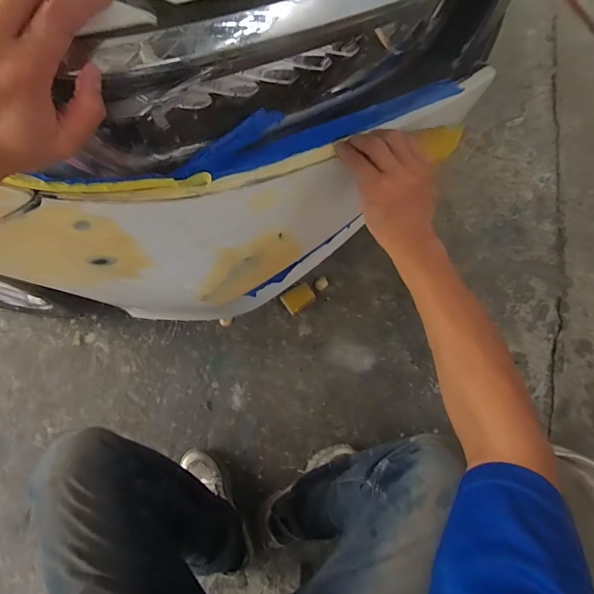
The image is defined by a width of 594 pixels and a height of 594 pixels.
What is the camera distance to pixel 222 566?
2.293ft

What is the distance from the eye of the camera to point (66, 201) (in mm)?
344

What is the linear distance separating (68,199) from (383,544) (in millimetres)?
549

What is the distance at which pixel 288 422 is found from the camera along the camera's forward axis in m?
0.912

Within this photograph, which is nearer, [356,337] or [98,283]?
[98,283]

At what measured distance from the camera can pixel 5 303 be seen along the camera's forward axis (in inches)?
33.91

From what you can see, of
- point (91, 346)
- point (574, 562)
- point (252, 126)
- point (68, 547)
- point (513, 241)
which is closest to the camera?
point (574, 562)

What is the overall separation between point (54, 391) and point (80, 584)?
54.1cm

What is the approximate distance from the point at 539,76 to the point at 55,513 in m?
1.607

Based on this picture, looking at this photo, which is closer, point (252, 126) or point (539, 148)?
point (252, 126)

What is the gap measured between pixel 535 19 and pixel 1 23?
169.0cm

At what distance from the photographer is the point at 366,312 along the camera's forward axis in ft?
3.283

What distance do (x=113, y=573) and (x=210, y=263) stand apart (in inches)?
16.22

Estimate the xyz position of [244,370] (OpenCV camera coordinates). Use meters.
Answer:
(-0.130, 0.181, 0.937)

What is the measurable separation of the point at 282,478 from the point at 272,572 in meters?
0.190

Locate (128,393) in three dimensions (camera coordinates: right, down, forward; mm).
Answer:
(-402, 230, 906)

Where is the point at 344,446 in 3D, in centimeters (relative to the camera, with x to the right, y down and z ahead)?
(11.0, 34.4, 87.7)

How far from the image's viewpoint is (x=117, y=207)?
364 mm

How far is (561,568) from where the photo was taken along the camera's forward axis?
242 millimetres

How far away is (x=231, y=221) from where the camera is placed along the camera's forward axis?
419 millimetres

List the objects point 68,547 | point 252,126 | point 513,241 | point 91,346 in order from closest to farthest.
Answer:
point 252,126 → point 68,547 → point 91,346 → point 513,241

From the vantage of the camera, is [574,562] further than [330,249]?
No

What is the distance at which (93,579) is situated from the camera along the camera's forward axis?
0.476 meters
